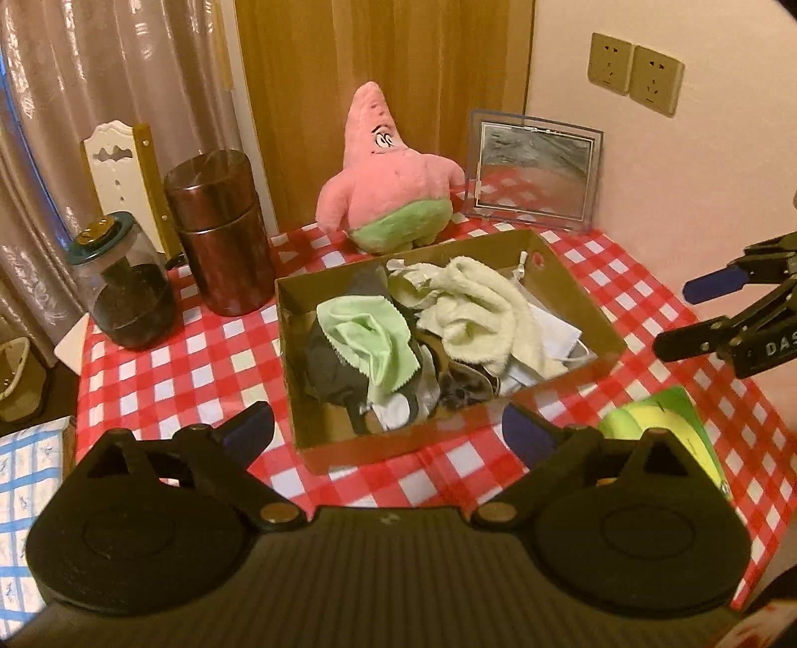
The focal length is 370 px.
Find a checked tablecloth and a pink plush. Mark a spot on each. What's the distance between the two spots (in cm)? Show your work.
Checked tablecloth: pixel (199, 359), depth ≈ 41.1 cm
Pink plush: pixel (394, 180), depth ≈ 44.3 cm
Offset across the image ≈ 32.6 cm
Depth offset = 44.3 − 41.1 = 3.2 cm
Straight-line distance = √(offset across the image² + depth offset²) = √(32.6² + 3.2²) = 32.8 cm
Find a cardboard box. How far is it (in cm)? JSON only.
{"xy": [573, 299], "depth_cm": 39.3}
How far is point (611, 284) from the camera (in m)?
0.471
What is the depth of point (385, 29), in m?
0.416
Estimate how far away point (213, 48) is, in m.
0.882
